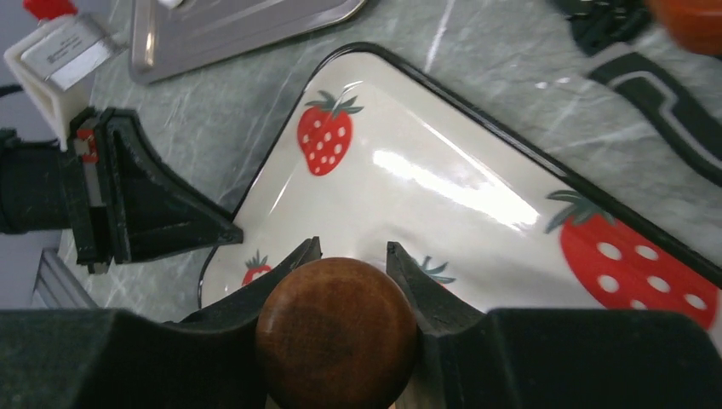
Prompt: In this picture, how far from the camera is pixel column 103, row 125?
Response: 21.9 cm

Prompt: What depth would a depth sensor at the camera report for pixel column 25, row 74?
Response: 18.9 cm

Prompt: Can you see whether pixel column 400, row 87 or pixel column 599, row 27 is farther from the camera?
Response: Pixel column 400, row 87

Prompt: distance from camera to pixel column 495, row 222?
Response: 20.0 cm

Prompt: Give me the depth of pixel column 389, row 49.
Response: 24.8 cm

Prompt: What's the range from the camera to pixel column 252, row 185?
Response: 29.2 cm

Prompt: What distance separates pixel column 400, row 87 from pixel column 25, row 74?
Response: 20.2 cm

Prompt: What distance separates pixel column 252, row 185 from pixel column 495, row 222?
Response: 18.7 cm

